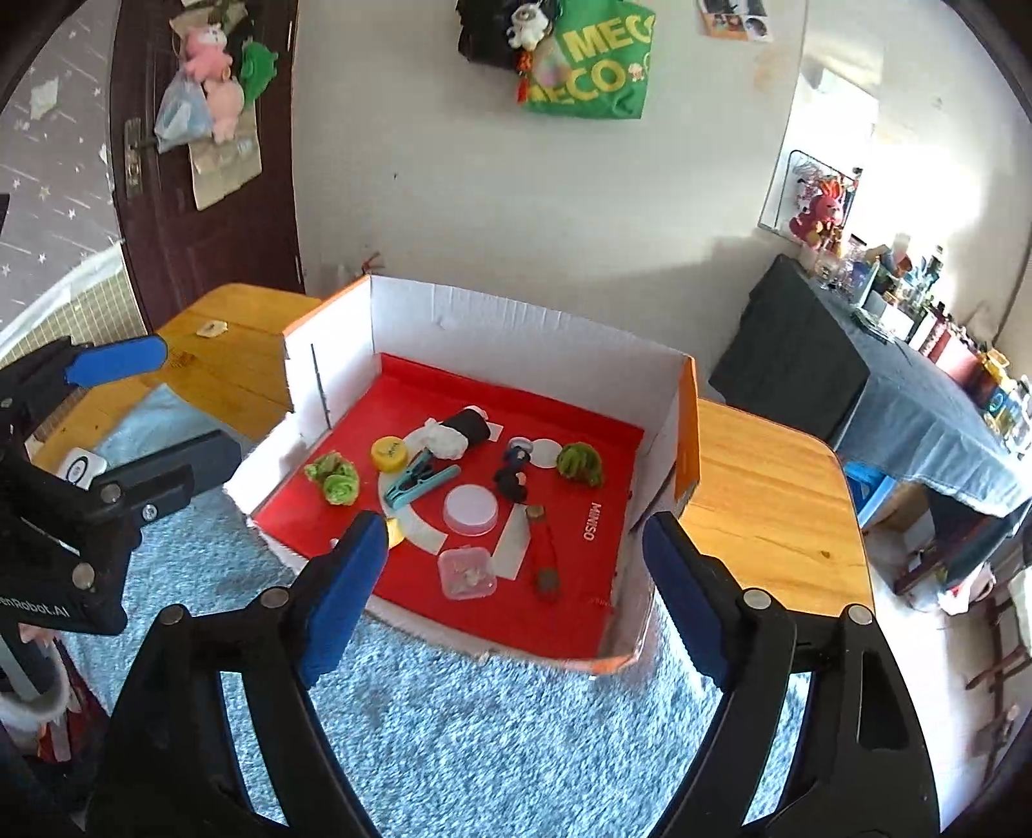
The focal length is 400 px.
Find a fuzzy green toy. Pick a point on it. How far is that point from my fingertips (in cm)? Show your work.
Where the fingertips would meet: at (516, 521), depth ≈ 12.9 cm
Fuzzy green toy: at (578, 461), depth ≈ 29.7 cm
Ahead = object depth - fingertip depth = 29.7 - 12.9 = 16.8 cm
Right of the fingertips ≈ 4.9 cm
Down from the fingertips ≈ 0.1 cm
Distance = √(ahead² + right² + down²) = √(16.8² + 4.9² + 0.1²) = 17.5 cm
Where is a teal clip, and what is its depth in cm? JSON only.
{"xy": [417, 478], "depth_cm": 28.4}
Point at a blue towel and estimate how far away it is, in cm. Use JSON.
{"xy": [449, 746], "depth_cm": 16.3}
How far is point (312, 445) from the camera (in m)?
0.308
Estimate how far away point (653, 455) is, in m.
0.306
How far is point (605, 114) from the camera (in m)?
0.788
